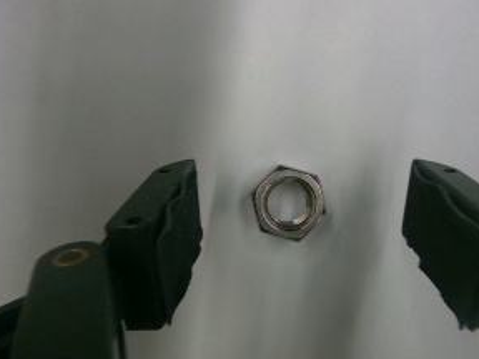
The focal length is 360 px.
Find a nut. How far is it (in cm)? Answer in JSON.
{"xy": [293, 228], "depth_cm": 11.0}
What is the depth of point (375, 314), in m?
0.128
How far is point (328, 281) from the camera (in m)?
0.126
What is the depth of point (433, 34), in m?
0.121
